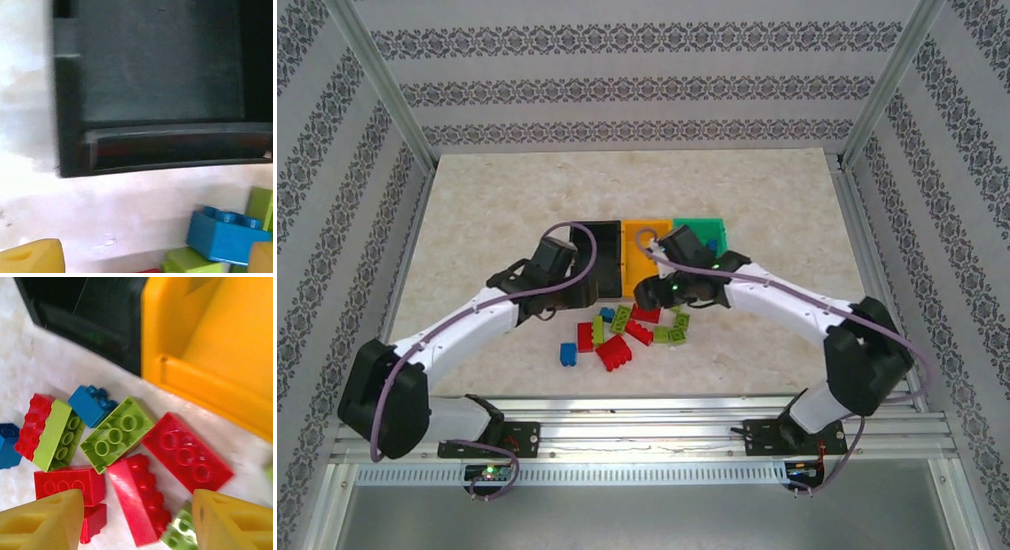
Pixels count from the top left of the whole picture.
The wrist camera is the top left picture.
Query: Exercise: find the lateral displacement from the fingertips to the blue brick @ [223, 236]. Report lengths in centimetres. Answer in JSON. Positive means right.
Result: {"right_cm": 3.3}
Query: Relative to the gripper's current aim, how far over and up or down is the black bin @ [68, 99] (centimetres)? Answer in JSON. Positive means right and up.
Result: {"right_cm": -3.0, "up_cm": 3.3}
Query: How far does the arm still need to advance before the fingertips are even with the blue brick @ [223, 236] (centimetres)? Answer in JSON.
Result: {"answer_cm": 5.7}
